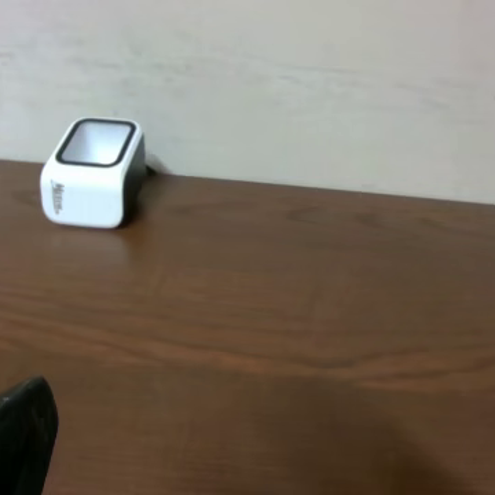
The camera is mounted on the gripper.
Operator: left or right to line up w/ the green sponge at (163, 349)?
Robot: There isn't a green sponge in this view.
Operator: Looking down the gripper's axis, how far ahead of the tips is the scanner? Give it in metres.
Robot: 0.372 metres ahead.
